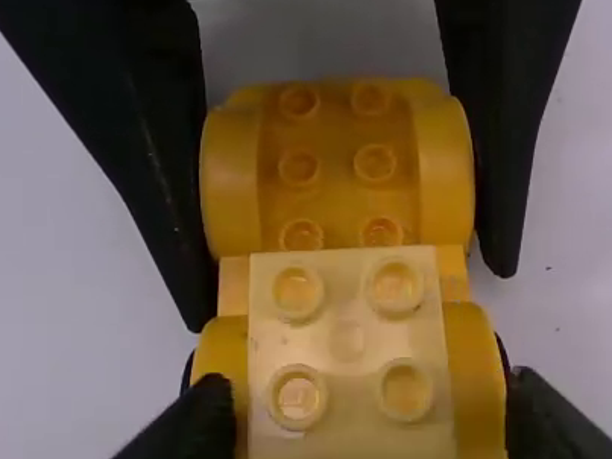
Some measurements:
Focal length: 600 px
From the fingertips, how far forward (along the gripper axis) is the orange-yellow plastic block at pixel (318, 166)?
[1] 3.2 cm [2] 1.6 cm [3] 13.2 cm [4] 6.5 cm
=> [1]
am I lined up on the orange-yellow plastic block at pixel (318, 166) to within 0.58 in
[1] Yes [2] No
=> [2]
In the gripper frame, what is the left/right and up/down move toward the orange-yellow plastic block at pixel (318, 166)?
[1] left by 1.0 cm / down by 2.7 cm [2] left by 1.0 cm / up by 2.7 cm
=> [2]
